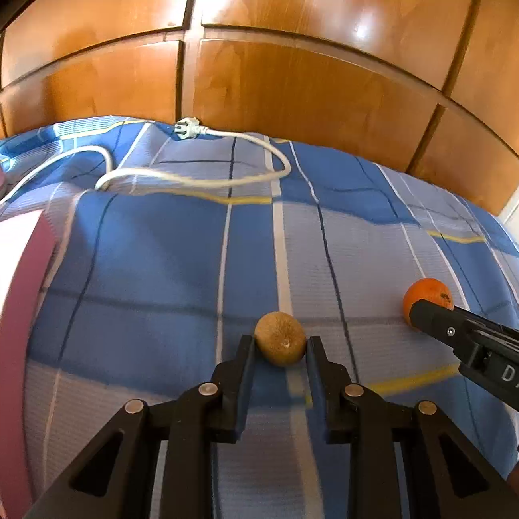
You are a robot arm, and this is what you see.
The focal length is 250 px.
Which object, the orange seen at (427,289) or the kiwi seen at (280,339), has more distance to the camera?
the orange

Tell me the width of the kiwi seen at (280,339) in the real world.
0.9 inches

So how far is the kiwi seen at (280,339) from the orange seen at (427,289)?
4.1 inches

